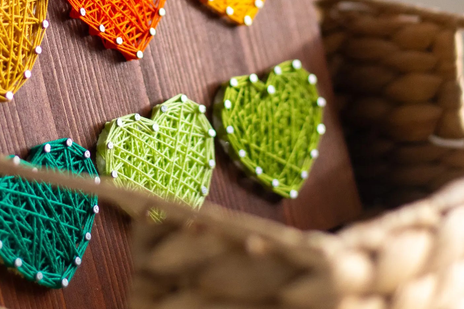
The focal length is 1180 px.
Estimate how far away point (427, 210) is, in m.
0.398
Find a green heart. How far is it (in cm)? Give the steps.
Location: (36, 216)
Edge pixels: (27, 279), (47, 141)
Apparent span = √((47 − 27)² + (279 − 141)²) = 139 px
Actual span ≈ 5.7 cm
Depth = focal length × actual span ÷ apparent span = 1180 × 5.7 ÷ 139 = 48.4 cm
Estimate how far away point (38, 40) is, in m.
0.501
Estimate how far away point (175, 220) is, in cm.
40.0
